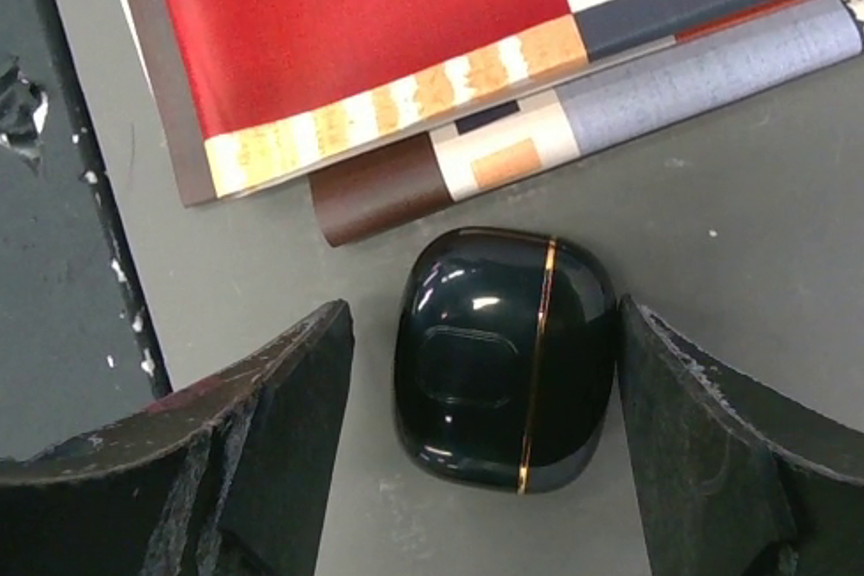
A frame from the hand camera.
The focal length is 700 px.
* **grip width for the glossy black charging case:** 43 millimetres
